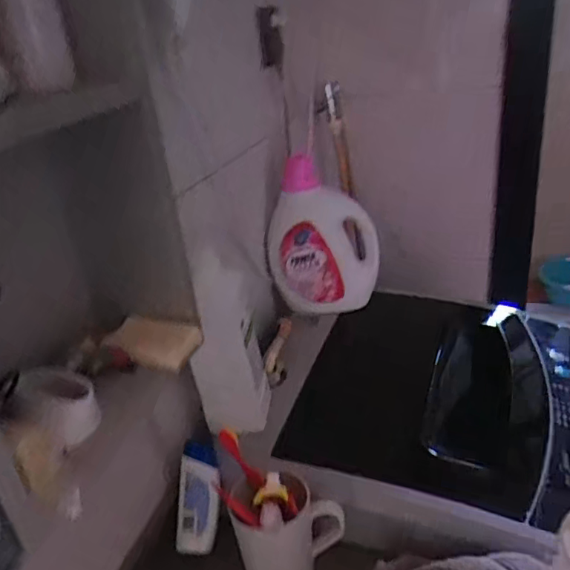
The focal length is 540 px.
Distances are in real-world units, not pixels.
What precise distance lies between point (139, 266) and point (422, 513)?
415 millimetres

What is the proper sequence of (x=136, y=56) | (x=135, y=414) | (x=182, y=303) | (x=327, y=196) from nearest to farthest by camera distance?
(x=136, y=56) < (x=182, y=303) < (x=135, y=414) < (x=327, y=196)

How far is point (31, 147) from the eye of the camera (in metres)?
0.450

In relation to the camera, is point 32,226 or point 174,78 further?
point 174,78

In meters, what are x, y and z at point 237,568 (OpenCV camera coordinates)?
(-0.055, 0.328, 0.622)

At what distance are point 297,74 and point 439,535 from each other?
827 millimetres

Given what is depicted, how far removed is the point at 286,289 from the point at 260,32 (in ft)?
1.391

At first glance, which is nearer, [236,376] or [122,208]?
[122,208]

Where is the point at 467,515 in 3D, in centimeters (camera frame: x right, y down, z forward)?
(20.1, 25.4, 59.2)

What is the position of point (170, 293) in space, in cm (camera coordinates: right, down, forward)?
(-10.5, 0.8, 49.1)

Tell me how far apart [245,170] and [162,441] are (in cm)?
52.5

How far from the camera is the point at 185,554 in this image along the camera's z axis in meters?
0.626

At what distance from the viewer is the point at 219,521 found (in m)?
0.647

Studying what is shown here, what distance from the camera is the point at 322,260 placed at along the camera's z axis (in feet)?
3.043

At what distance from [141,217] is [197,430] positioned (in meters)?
0.331

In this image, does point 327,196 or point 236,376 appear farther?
point 327,196

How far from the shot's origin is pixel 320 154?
1223 mm

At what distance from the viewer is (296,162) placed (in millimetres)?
893

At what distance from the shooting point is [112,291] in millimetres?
515

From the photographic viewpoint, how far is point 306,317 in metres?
0.991

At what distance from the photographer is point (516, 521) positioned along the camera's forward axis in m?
0.583

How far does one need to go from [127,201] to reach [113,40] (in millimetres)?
129

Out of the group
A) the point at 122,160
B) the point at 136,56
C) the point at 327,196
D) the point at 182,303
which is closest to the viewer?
the point at 136,56
